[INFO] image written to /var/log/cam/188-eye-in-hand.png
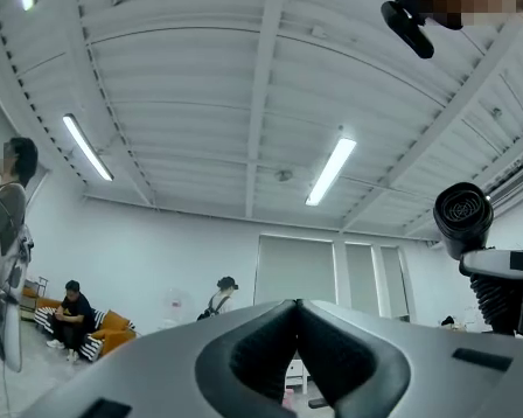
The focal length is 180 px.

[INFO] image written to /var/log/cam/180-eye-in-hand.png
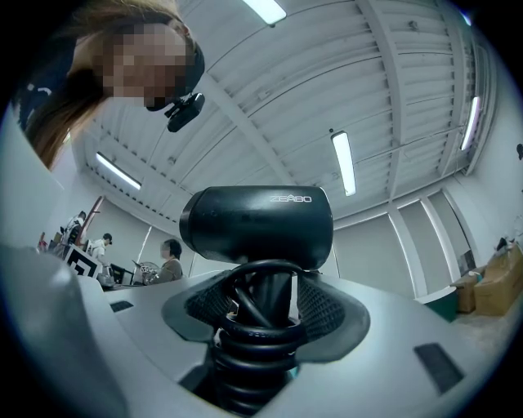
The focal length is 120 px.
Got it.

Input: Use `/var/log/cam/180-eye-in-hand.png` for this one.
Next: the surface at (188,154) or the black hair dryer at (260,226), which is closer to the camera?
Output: the black hair dryer at (260,226)
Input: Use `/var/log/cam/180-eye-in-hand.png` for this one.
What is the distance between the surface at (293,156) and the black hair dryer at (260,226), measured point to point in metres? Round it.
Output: 2.2 m
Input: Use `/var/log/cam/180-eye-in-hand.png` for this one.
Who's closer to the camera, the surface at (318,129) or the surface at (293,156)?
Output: the surface at (318,129)
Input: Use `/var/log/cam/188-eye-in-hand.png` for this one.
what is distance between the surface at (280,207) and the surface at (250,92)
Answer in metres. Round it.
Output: 2.3 m
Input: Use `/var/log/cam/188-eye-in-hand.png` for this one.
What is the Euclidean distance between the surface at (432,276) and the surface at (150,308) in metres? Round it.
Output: 7.1 m
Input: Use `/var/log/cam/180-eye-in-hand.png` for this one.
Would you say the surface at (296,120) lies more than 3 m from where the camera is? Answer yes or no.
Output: no
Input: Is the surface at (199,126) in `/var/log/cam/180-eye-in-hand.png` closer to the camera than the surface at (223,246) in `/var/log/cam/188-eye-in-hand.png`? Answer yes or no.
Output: yes
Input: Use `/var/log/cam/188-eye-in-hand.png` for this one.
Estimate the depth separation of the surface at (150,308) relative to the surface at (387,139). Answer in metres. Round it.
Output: 1.1 m
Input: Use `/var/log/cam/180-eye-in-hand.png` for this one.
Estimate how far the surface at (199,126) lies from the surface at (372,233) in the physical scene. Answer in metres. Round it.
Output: 4.4 m
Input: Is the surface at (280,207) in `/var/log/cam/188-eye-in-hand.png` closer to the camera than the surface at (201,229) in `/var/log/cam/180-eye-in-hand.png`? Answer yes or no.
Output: no
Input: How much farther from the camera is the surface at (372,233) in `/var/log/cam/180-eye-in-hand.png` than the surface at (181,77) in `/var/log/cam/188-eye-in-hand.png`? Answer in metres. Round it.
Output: 1.0 m
